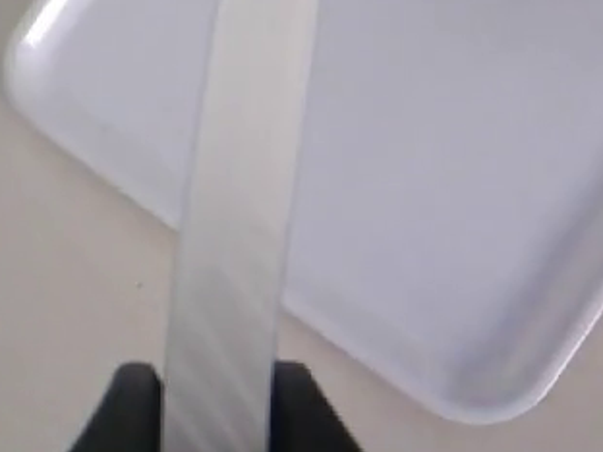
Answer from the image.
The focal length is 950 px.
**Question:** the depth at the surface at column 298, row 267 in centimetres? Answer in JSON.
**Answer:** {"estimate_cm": 38.2}

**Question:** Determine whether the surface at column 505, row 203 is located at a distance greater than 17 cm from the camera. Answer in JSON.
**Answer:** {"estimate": true}

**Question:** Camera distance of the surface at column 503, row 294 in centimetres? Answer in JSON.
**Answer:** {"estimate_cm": 37.1}

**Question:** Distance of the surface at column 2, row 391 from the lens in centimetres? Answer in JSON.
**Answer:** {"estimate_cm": 39.6}

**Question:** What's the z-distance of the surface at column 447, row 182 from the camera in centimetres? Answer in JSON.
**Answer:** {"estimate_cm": 38.0}

